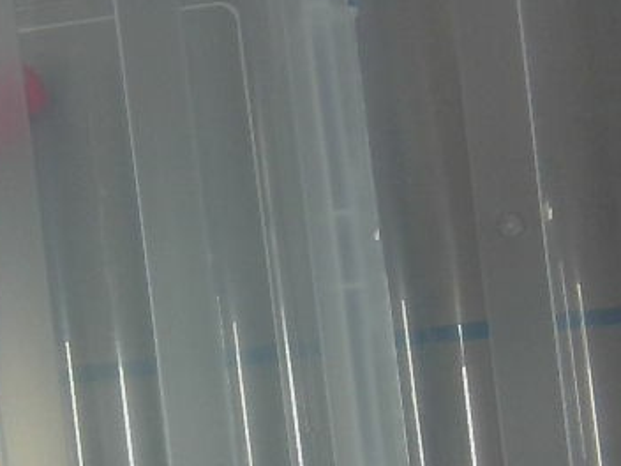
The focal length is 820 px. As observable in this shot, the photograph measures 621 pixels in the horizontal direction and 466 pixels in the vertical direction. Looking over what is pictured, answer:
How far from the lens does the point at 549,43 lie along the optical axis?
19.00 inches

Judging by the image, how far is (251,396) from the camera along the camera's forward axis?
1.533ft

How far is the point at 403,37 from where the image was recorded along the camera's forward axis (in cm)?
48.3

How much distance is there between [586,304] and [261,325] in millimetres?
189

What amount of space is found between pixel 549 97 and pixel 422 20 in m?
0.087

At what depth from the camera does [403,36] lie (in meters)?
0.483

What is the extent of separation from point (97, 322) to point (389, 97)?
0.214 m

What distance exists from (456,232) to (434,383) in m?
0.090

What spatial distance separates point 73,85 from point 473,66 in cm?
23.2

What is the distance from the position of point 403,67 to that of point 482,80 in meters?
0.047

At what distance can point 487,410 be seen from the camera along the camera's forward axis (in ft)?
1.556

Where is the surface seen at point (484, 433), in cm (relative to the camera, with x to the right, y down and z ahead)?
(10.2, 11.7, 47.4)

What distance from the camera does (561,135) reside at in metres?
0.481

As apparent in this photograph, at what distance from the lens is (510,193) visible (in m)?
0.479

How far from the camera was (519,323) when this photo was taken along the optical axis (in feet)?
1.563

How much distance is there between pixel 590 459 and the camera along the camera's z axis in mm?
473

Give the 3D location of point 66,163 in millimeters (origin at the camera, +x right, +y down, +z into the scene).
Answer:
(-141, -40, 470)

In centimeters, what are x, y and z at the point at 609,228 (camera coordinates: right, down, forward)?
(17.4, -0.2, 47.8)
